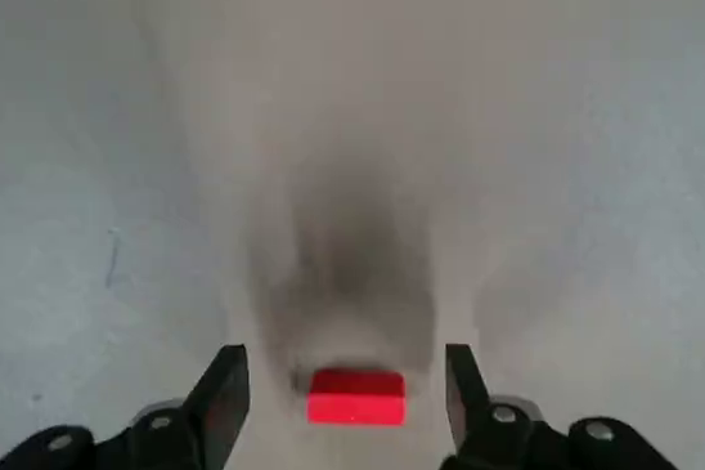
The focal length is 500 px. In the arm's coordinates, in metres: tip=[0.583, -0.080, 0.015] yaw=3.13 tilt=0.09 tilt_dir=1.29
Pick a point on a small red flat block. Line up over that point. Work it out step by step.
Small red flat block: at (357, 397)
Where the gripper would land: (352, 341)
Gap right in the image ≈ 0.002 m
Gap up in the image ≈ -0.014 m
Image right, in the arm's axes = (cos(yaw), sin(yaw)) = (cos(3.13), sin(3.13)) = (-1.000, 0.012)
Image up, in the arm's axes = (-sin(yaw), cos(yaw)) = (-0.012, -1.000)
Move = gap right * image right + gap up * image up = 0.002 * (-1.000, 0.012) + (-0.014) * (-0.012, -1.000) = (-0.002, 0.014) m
New position = tip + move = (0.583, -0.080) + (-0.002, 0.014) = (0.581, -0.066) m
Distance to move = sqrt((-0.002)^2 + 0.014^2) = 0.014 m
Lined up to begin with (within 0.02 m)? 0.014 < 0.02, so yes
